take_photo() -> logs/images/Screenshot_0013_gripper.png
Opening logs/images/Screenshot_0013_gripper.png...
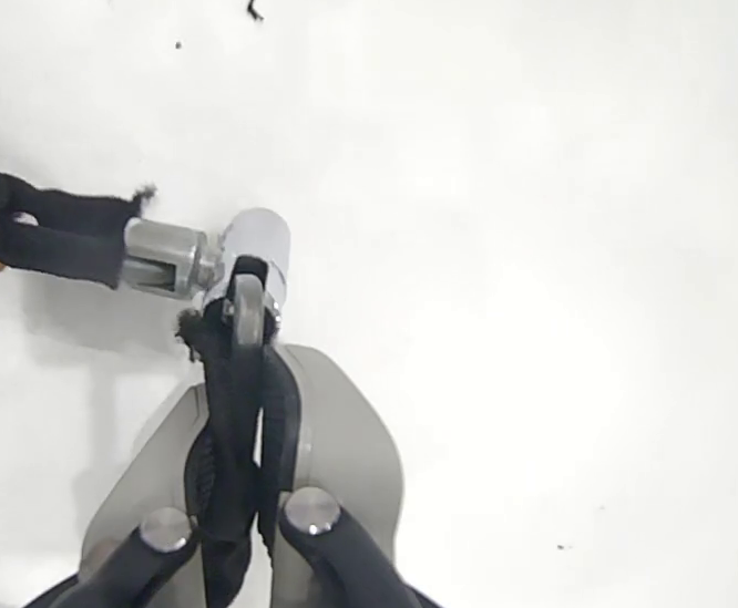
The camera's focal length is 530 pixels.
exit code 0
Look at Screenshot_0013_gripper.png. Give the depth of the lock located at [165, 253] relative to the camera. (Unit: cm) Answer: 11.5cm
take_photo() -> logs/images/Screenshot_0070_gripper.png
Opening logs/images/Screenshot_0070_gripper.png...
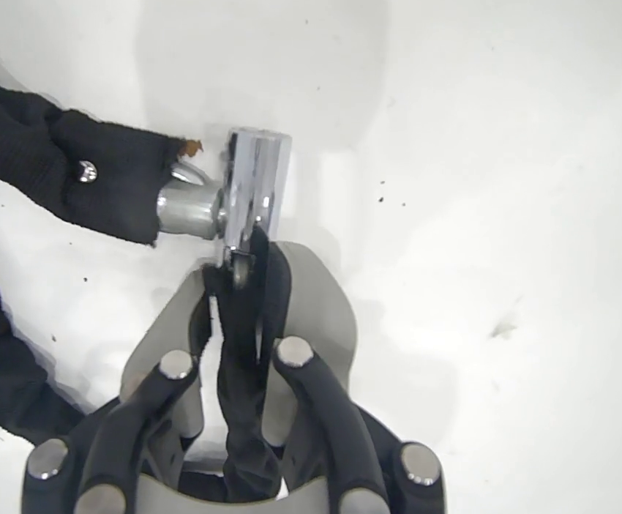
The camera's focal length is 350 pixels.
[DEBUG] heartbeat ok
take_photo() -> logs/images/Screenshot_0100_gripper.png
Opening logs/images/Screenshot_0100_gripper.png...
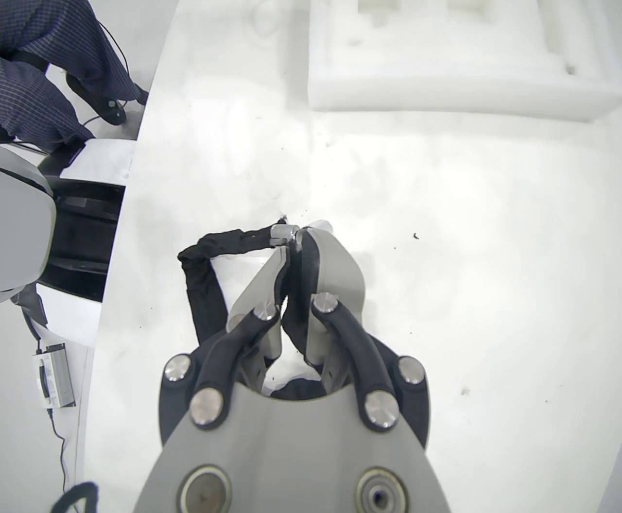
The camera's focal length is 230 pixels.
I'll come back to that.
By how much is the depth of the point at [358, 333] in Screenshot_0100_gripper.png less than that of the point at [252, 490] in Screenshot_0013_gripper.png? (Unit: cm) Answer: 3.2cm
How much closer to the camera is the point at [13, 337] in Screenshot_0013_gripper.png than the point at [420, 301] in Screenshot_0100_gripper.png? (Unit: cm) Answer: 8.9cm
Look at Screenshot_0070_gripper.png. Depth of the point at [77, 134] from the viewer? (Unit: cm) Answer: 9.3cm
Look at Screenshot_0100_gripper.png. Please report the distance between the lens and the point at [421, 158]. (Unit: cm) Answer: 22.8cm
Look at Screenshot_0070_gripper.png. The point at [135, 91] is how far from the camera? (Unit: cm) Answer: 9.9cm
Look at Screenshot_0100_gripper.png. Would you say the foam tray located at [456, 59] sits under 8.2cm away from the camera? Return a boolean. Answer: False
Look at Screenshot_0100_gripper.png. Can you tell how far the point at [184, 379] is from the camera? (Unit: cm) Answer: 7.0cm
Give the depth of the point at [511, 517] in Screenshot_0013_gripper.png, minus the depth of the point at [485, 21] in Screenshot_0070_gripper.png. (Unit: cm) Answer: 8.9cm
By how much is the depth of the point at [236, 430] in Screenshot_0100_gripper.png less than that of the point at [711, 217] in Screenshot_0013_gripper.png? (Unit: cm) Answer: 16.0cm
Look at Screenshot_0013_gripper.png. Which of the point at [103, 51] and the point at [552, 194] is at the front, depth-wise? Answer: The point at [103, 51]
